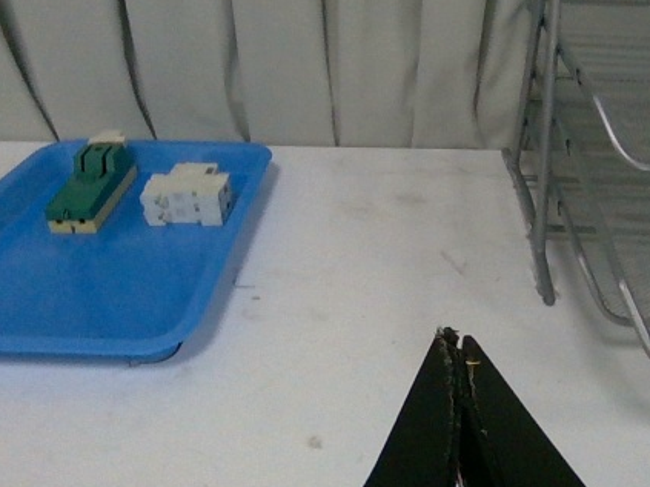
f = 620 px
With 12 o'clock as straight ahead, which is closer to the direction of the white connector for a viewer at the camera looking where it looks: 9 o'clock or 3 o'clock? 9 o'clock
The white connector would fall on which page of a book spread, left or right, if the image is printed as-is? left
